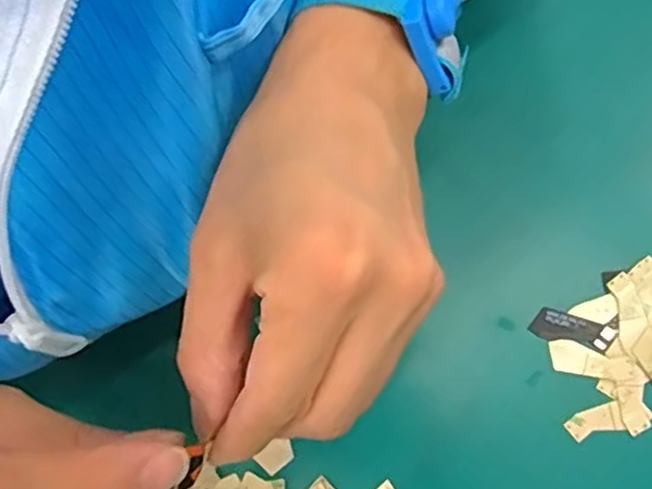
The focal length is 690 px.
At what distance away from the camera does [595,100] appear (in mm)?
339

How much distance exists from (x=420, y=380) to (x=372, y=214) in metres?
0.152

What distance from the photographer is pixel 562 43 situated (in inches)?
13.58

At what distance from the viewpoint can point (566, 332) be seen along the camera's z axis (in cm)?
30.6

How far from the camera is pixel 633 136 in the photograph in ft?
1.089

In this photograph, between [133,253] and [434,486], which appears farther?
[434,486]

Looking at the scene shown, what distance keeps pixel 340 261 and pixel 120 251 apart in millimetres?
97

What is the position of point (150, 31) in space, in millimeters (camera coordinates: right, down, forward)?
(-45, -55, 184)

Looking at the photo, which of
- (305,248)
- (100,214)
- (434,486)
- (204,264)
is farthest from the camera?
(434,486)

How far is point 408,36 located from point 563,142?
0.146 metres

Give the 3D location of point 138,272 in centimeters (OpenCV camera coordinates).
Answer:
(-6.3, 0.9, 24.3)

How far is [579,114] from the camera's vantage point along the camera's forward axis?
1.105 feet

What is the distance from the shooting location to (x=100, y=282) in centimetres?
23.8

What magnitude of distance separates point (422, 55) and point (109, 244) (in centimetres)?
11.9

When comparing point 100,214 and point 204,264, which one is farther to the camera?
point 100,214

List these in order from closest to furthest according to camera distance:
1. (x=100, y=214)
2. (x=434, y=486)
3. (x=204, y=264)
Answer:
1. (x=204, y=264)
2. (x=100, y=214)
3. (x=434, y=486)

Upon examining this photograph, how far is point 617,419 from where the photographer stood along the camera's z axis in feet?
0.971

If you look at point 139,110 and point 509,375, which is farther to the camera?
point 509,375

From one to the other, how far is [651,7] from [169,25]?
0.273 metres

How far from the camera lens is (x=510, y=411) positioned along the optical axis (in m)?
0.303

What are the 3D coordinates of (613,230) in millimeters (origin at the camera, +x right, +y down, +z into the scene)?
(137, -7, 317)

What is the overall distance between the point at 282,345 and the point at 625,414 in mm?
192

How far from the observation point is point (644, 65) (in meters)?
0.340
